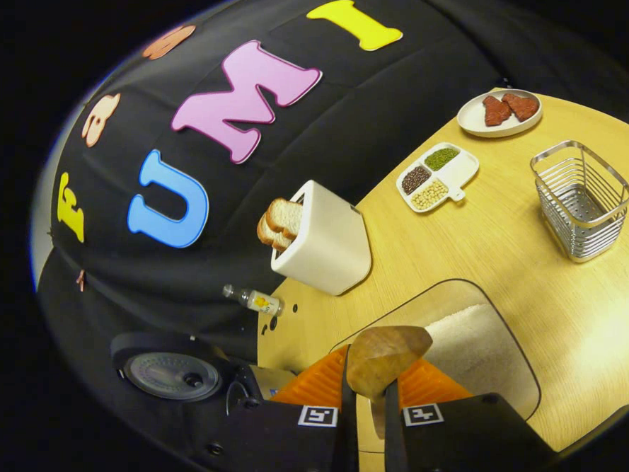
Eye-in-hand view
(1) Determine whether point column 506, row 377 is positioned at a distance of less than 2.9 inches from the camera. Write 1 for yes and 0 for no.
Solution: 0
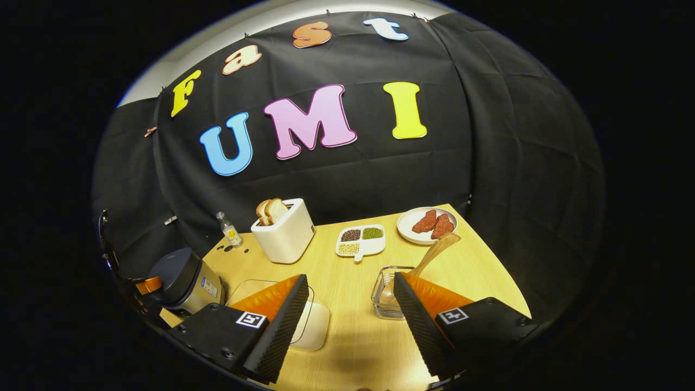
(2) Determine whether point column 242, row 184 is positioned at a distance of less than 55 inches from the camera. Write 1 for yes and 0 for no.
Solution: 1
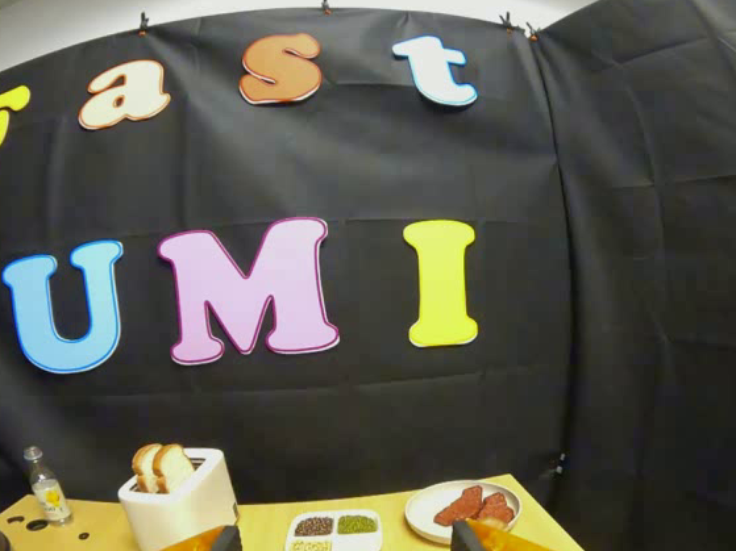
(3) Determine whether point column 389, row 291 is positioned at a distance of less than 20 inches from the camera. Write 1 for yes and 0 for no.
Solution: 0
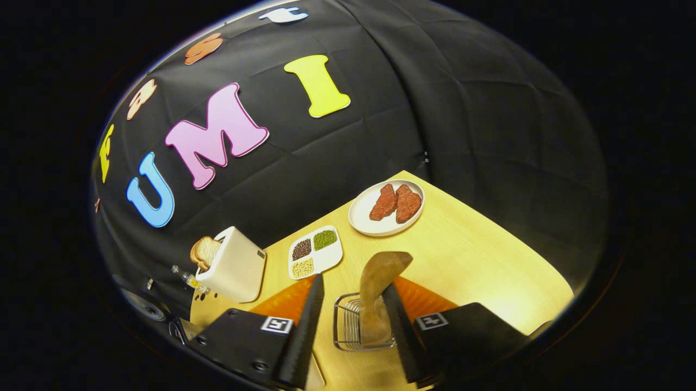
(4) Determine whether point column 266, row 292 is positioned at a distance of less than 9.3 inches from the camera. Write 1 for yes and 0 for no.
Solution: 0
